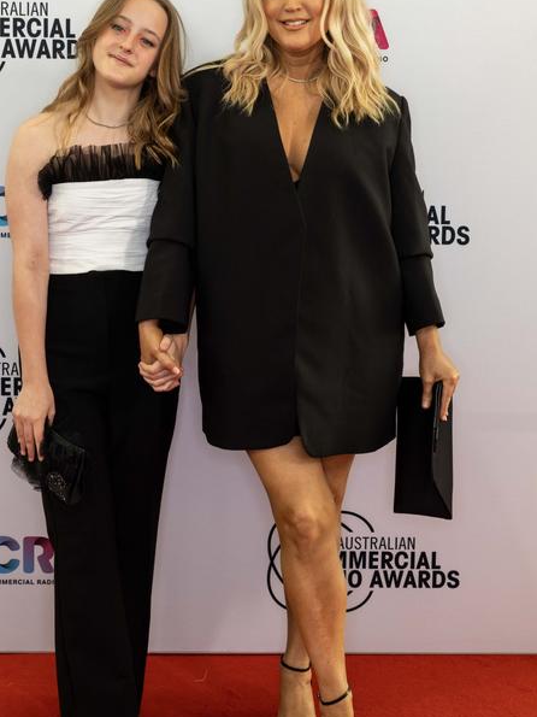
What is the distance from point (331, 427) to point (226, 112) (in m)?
0.81

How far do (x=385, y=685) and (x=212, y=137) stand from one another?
175cm

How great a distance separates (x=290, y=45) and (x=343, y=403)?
889 mm

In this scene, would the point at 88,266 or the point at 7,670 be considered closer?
the point at 88,266

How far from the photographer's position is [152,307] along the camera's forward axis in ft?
7.75

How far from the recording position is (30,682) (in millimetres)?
3092

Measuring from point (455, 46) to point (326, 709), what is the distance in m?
1.96

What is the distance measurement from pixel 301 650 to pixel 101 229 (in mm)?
1234

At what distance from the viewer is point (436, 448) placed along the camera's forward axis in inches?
103

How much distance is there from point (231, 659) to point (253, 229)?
5.13ft

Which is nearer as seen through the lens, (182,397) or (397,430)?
(397,430)

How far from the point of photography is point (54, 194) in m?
2.43

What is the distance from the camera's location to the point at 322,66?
2540 millimetres

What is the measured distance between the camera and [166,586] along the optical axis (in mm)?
3325

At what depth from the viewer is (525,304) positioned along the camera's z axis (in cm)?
325

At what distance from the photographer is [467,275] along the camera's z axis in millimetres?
3220

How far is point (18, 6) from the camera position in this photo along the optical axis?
300cm

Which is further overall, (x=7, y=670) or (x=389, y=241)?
(x=7, y=670)

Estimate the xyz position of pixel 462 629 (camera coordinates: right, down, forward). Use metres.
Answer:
(0.64, 0.89, 3.39)

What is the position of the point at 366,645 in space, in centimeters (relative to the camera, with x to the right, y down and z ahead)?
(32, 94, 339)

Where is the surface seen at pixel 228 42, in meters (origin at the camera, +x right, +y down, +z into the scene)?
(-0.12, -0.97, 3.06)
